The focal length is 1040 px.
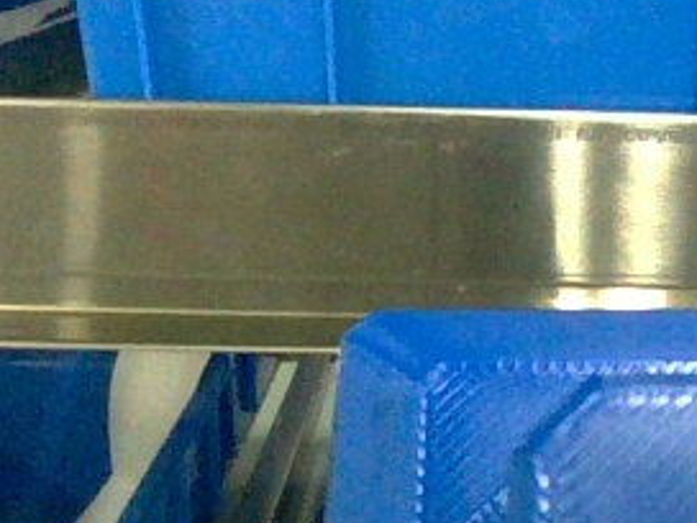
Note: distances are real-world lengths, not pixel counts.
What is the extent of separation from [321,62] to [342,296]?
83 mm

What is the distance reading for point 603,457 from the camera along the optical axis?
62mm

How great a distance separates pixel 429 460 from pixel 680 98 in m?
0.322

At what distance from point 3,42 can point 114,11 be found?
4.82 inches

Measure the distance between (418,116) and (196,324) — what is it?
0.108m

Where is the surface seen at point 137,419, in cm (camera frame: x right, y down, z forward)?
(-19.3, 14.9, 103.2)

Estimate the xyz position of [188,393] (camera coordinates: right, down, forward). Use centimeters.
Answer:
(-14.3, 12.3, 100.4)

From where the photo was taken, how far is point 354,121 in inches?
13.08

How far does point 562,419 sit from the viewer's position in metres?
0.063

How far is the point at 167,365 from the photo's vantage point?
1.032 m

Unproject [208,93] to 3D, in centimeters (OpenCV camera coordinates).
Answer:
(-4.8, -6.0, 38.6)

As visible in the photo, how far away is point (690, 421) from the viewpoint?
6.2 centimetres

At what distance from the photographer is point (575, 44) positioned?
14.04 inches

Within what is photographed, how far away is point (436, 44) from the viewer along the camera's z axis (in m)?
0.364

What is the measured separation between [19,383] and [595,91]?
2.731 feet

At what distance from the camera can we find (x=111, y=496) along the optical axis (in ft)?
3.390

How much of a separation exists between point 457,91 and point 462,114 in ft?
0.154

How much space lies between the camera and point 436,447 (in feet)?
0.211
